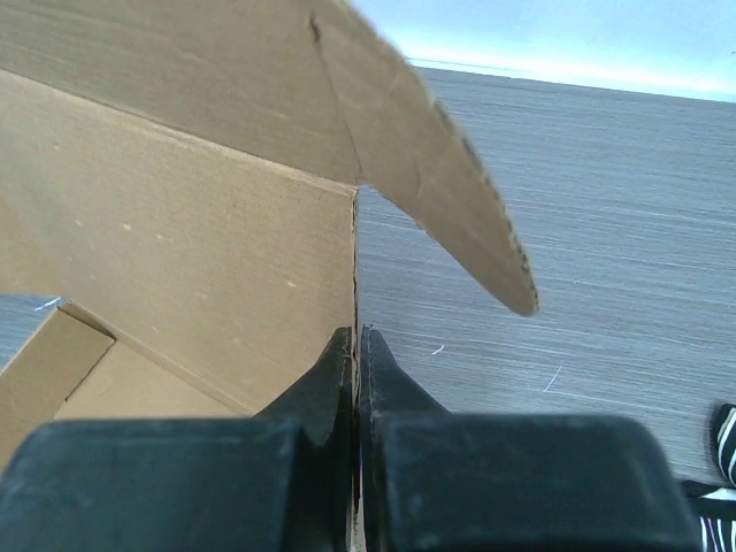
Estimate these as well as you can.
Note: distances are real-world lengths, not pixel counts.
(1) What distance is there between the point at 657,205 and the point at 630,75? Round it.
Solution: 6 inches
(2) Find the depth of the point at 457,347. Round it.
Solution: 15 inches
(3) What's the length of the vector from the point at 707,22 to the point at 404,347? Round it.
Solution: 16 inches
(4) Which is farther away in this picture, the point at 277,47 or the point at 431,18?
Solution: the point at 431,18
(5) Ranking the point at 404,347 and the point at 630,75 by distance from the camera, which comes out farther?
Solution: the point at 630,75
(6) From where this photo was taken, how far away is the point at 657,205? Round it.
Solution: 16 inches
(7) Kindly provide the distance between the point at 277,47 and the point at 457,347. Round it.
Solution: 12 inches
